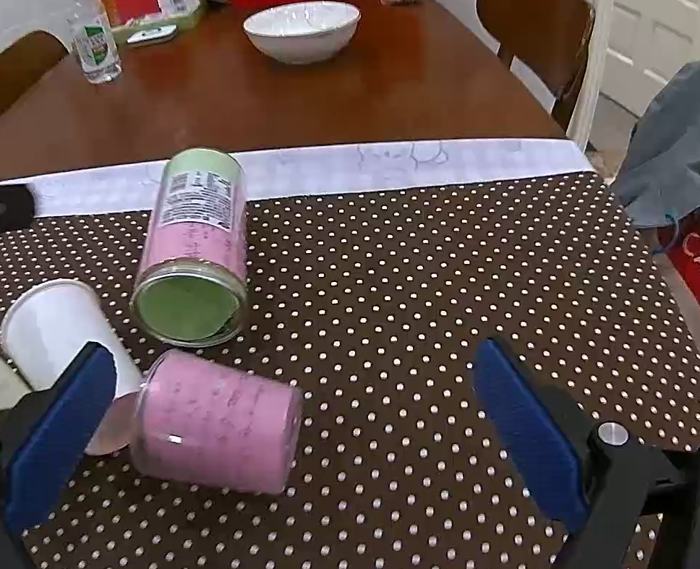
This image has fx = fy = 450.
how much behind point (304, 276) is point (76, 144)
A: 75 mm
B: 298 mm
C: 150 mm
D: 38 mm
-> C
how much behind point (168, 403) is point (143, 370)
A: 10 mm
B: 19 mm
C: 79 mm
D: 39 mm
-> C
how much behind point (442, 351) is point (390, 113)
A: 99 mm
B: 703 mm
C: 365 mm
D: 190 mm
-> D
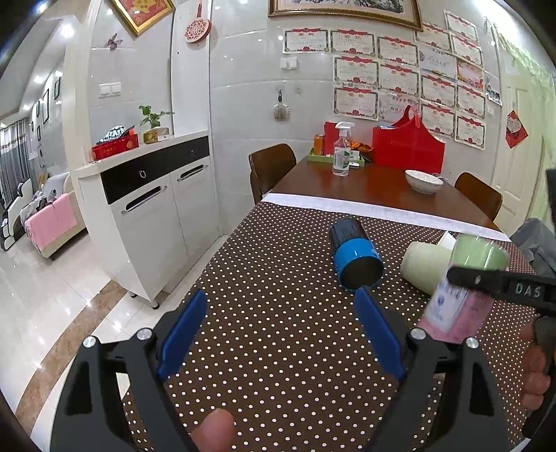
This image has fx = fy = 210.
how much behind point (112, 154) is point (129, 316)
A: 277 mm
B: 506 mm
-> A
how much behind point (113, 191) is point (369, 81)
A: 123 mm
B: 226 mm
-> B
how much behind point (261, 413) is point (123, 305)
A: 944 mm
B: 674 mm
-> A
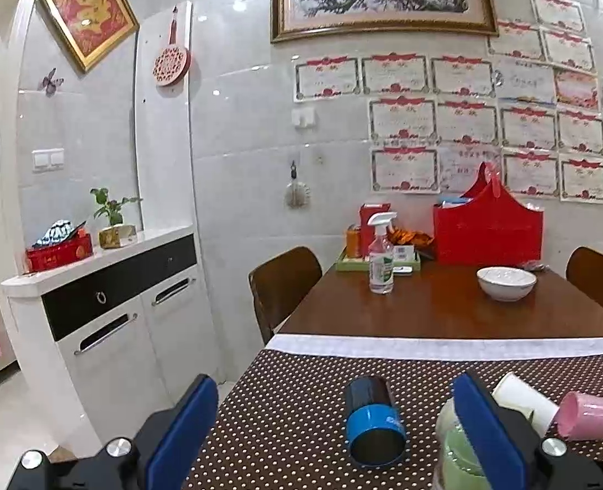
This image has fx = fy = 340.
how much behind point (451, 442) is point (418, 202)
A: 1859 mm
B: 1134 mm
C: 3047 mm
-> B
how much behind point (342, 443) is point (184, 298)
A: 1144 mm
B: 3334 mm
C: 5691 mm
D: 1953 mm
-> A
